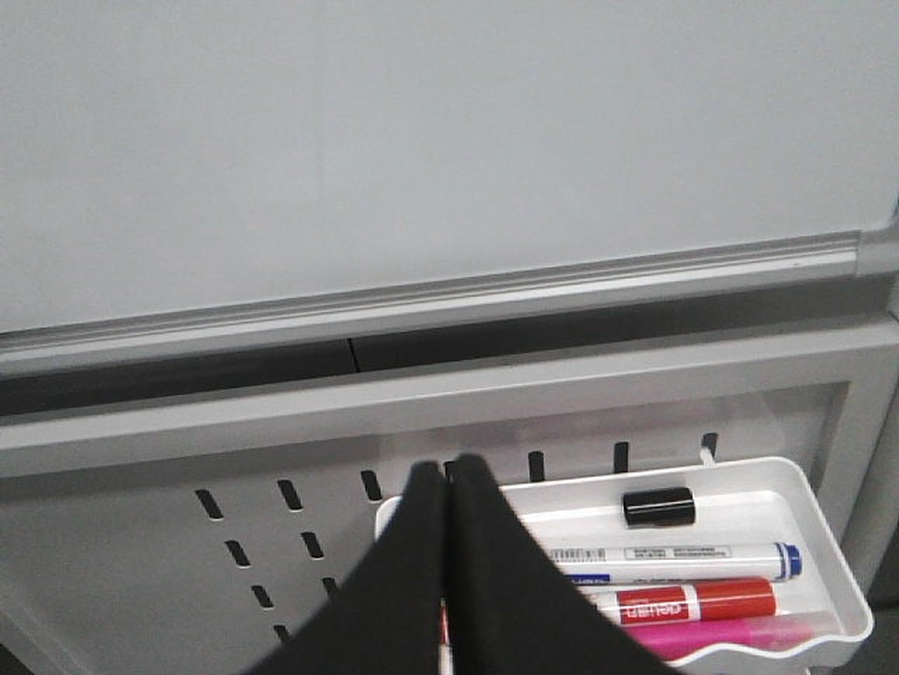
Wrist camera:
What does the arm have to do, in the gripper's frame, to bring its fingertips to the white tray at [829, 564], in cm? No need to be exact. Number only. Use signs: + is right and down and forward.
[15, 12, 13]
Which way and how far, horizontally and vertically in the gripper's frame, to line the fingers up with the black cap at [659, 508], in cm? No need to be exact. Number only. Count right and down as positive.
[10, 12]
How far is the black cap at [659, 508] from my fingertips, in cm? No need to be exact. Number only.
23
